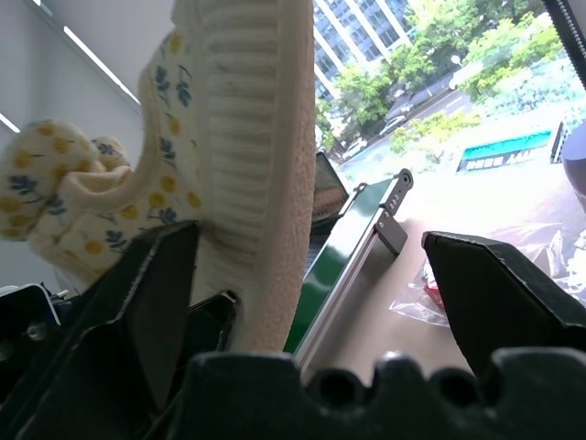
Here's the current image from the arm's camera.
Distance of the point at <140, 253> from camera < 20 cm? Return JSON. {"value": true}
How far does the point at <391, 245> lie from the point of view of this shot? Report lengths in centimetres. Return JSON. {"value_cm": 55.2}
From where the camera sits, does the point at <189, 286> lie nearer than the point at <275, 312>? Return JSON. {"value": true}
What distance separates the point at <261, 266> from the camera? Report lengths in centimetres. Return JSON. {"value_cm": 10.8}
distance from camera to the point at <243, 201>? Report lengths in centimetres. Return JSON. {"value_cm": 10.1}
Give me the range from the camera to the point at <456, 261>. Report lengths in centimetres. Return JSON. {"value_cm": 8.8}
